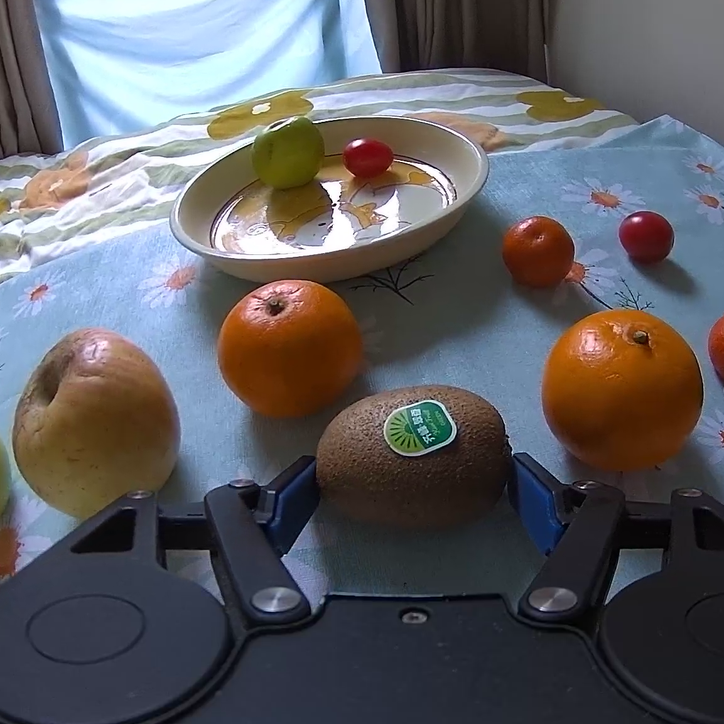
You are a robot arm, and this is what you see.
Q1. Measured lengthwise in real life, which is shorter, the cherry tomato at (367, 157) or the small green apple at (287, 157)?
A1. cherry tomato

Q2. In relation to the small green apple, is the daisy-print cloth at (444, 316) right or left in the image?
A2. right

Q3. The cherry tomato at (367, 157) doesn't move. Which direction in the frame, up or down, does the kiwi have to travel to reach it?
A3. up

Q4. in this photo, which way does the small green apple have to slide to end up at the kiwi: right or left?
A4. right

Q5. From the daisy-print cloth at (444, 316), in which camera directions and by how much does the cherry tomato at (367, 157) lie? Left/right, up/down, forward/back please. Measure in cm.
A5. left by 4.7 / up by 11.8 / forward by 7.6

